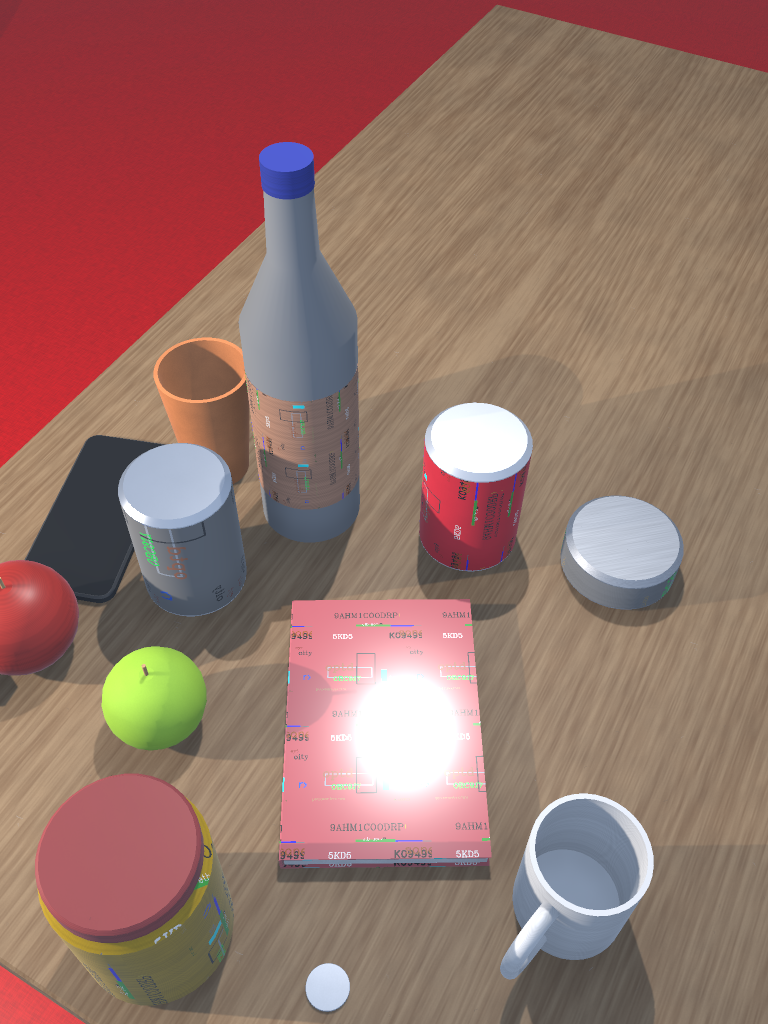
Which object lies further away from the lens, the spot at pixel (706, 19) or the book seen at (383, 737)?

It's the spot at pixel (706, 19).

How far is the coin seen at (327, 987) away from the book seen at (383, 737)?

150 mm or so.

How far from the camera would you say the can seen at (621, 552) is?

Depth: 708 mm.

